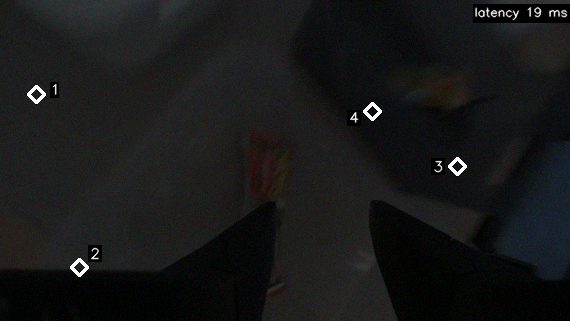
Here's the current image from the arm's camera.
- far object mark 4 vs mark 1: mark 4
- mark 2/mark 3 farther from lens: mark 3
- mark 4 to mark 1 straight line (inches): 9.5
